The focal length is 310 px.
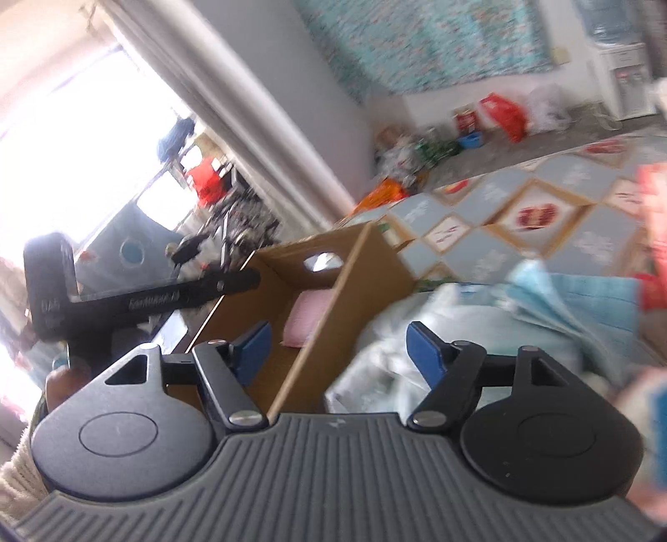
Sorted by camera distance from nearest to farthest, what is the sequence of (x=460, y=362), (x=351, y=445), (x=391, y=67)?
(x=351, y=445) < (x=460, y=362) < (x=391, y=67)

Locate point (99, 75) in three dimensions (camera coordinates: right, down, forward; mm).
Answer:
(-2359, -1795, 1982)

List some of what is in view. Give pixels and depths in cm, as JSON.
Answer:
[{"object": "pale blue cloth", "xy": [555, 305], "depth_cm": 22.3}]

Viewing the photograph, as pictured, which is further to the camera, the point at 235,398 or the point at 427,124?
the point at 427,124

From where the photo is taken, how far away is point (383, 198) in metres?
1.666

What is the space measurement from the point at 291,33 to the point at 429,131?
41.45 inches

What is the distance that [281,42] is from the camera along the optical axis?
1472 mm

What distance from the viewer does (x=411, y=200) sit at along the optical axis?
66.4cm

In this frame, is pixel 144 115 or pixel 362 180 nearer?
pixel 362 180

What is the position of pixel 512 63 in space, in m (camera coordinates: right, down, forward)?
(0.922, -1.028, 1.235)

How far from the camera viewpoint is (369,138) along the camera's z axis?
194.5 centimetres

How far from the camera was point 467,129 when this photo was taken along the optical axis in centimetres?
166.7

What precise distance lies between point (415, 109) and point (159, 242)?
2.160m

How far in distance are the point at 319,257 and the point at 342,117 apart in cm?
150.6

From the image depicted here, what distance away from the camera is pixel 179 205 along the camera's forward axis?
2464 millimetres

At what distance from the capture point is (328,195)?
1805 millimetres

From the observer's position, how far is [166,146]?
2.032 metres

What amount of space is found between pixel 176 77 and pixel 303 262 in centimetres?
154.9
